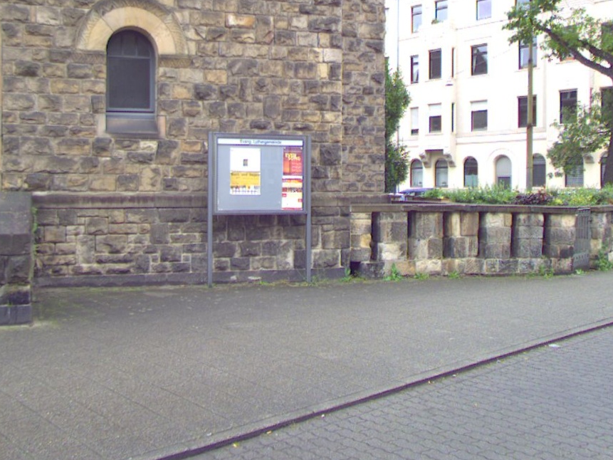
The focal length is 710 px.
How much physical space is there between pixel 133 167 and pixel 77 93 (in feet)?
3.85

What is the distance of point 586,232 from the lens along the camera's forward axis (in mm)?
12720

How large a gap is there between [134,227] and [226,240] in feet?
4.16

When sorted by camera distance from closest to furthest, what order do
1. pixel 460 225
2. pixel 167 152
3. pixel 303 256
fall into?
pixel 167 152, pixel 303 256, pixel 460 225

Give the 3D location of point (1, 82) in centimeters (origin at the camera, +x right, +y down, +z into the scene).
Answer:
(-388, -180, 863)

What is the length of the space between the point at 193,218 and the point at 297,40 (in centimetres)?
288

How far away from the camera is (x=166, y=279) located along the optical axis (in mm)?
9388

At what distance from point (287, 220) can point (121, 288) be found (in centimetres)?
249

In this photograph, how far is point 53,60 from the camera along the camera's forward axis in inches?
348

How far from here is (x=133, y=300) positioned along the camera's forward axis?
8.02m

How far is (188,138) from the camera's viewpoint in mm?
9563

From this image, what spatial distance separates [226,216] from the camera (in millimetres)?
9668

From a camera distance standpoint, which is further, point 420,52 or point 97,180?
point 420,52

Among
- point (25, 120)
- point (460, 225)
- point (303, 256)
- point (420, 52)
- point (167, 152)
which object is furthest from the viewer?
point (420, 52)

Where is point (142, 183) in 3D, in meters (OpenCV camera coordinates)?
(-2.20, -0.60, 9.29)

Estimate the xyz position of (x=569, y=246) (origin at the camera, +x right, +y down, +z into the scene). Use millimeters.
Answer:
(4189, 248, 11720)

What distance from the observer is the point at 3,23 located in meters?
8.52

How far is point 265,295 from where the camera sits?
342 inches

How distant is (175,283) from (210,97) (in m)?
2.49

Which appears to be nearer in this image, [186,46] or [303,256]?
[186,46]

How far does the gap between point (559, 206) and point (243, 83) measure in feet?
17.9

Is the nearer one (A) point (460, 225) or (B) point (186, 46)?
(B) point (186, 46)

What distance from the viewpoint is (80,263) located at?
8.97m
